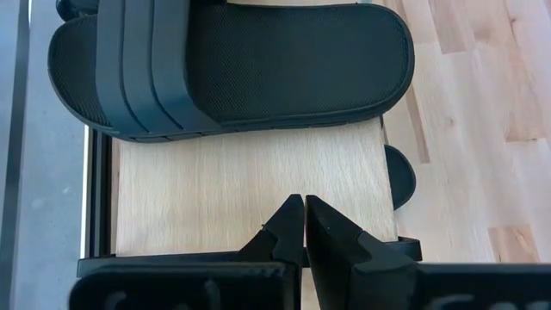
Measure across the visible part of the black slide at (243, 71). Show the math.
True size ~ 24.1 cm
Endpoints: (49, 71), (412, 71)
Apparent size = 412 - 49 = 363 px
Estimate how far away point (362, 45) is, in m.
0.184
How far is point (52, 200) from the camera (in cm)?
139.9
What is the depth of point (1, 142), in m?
1.506
